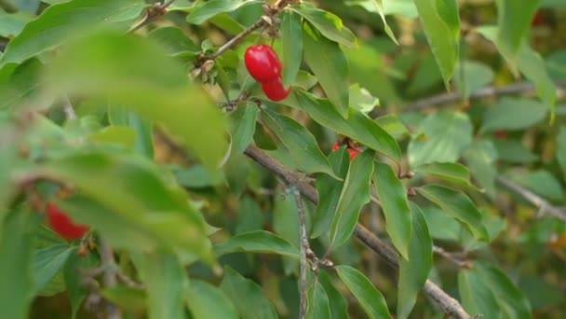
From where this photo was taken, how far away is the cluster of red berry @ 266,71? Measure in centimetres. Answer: Approximately 56.6 centimetres.
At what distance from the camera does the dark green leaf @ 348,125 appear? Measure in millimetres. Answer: Looks like 574 millimetres.
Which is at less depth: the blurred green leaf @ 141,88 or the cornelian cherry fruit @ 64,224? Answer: The blurred green leaf.
